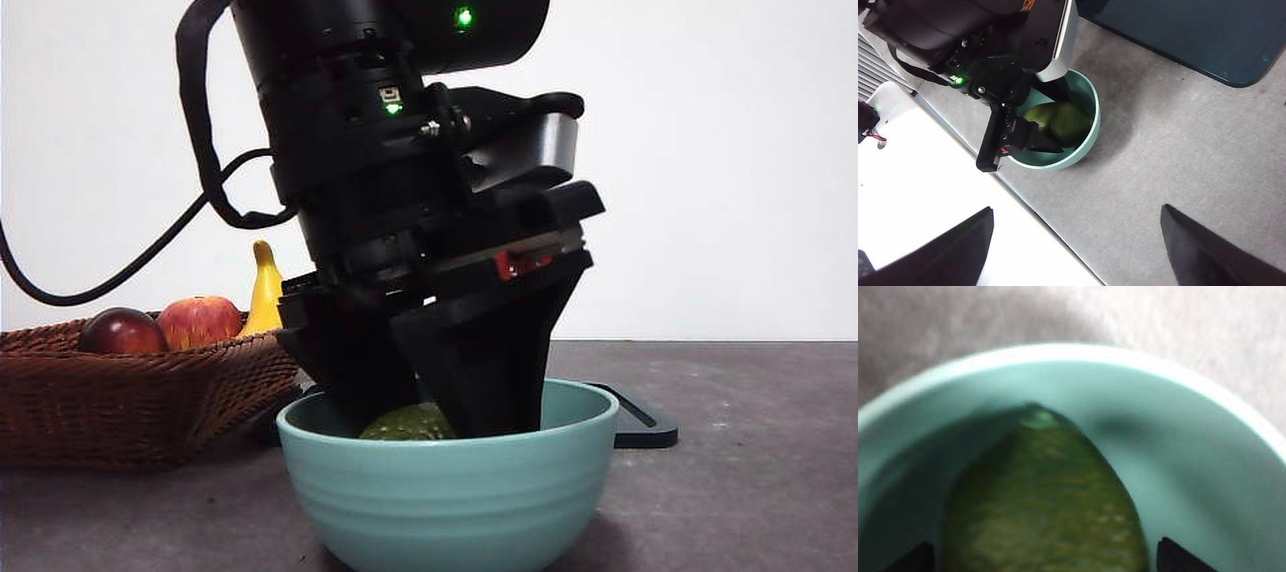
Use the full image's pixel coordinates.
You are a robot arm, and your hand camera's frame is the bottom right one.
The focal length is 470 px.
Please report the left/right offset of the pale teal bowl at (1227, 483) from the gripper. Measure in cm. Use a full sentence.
The left/right gap between the gripper fingers and the pale teal bowl at (1227, 483) measures 4.3 cm right.
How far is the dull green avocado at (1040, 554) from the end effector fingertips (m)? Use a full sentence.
The distance from the fingertips to the dull green avocado at (1040, 554) is 0.029 m.
